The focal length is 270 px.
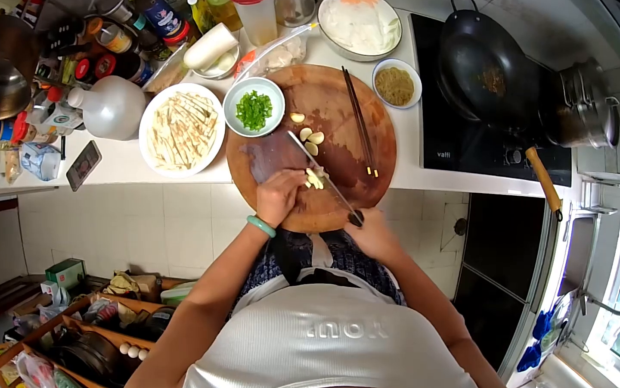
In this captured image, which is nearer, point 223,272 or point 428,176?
point 223,272

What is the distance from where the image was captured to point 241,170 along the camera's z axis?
1.822 ft

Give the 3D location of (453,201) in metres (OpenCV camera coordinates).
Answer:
(0.939, 0.040, 1.545)

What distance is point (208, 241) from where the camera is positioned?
1409mm

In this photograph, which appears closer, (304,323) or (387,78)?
(304,323)

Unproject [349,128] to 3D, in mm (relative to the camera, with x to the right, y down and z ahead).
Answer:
(87, -143, 565)

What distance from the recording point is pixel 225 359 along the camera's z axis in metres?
0.198

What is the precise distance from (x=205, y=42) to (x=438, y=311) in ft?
2.236

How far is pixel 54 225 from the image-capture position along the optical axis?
132.2 centimetres

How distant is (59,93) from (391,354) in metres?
0.763

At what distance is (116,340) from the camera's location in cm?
71.6

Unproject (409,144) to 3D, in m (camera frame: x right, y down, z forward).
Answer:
(0.257, -0.128, 0.640)

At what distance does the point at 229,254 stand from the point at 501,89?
795 mm

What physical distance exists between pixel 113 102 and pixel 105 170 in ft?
0.841

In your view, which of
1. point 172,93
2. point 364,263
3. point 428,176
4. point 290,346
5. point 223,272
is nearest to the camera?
point 290,346

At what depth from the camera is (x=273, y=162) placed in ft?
1.826

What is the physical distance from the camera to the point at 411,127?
2.076ft

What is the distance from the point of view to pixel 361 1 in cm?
54.0

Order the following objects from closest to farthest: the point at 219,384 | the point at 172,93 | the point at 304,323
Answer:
the point at 219,384 < the point at 304,323 < the point at 172,93

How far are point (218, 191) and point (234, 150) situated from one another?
925 millimetres

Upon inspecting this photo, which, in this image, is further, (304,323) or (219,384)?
(304,323)

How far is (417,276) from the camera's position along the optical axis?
38.7cm

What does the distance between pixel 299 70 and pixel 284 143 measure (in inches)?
6.72
